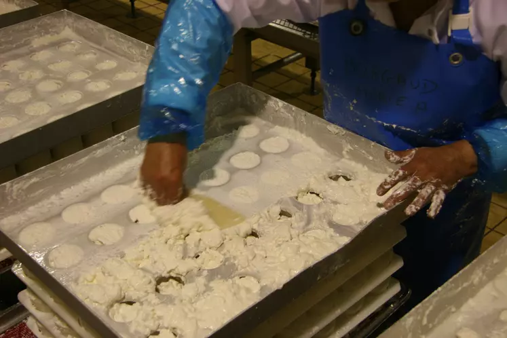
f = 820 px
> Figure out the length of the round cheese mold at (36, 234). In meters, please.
0.07
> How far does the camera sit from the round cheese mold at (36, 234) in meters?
1.46
